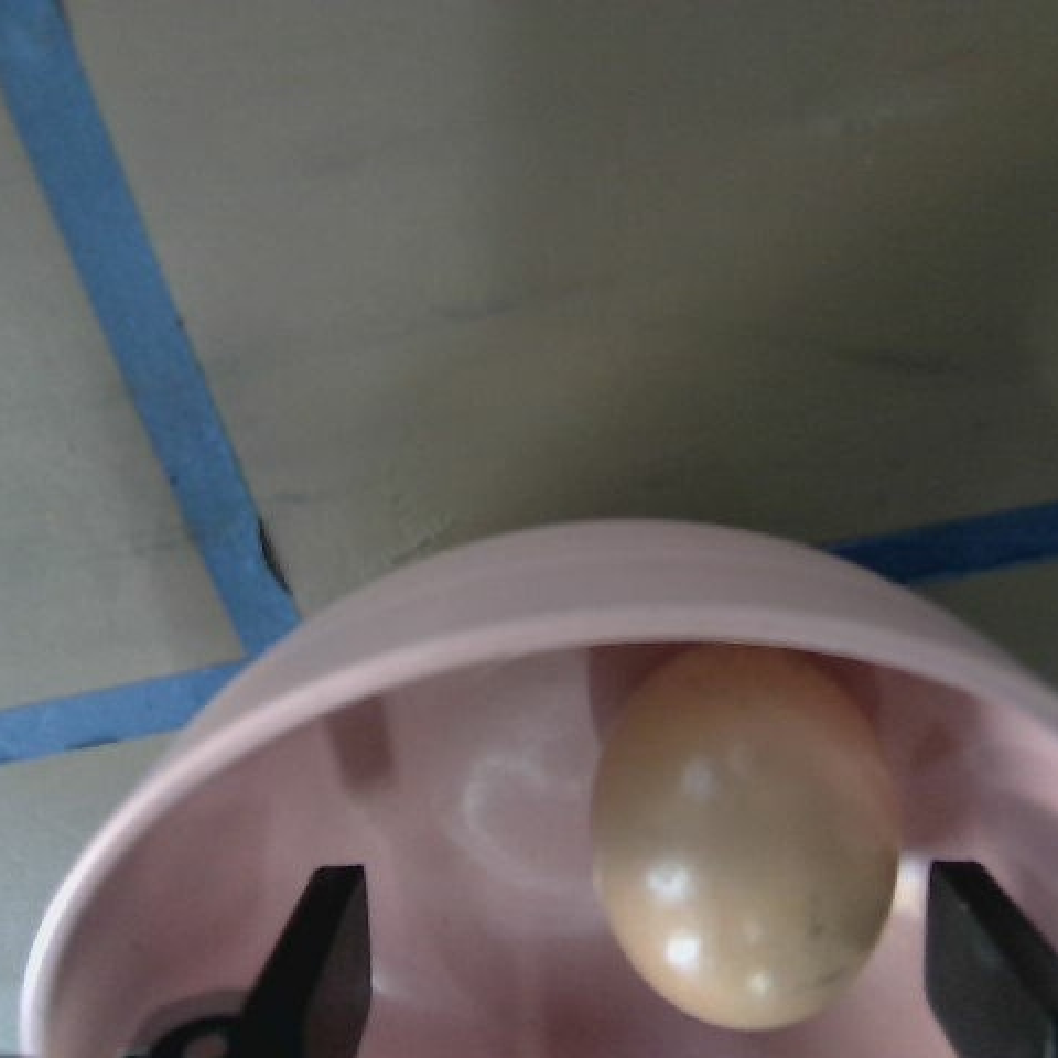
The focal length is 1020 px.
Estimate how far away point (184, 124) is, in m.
0.117
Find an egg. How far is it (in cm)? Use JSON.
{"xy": [746, 832], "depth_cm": 12.8}
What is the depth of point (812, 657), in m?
0.143
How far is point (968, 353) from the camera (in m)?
0.135
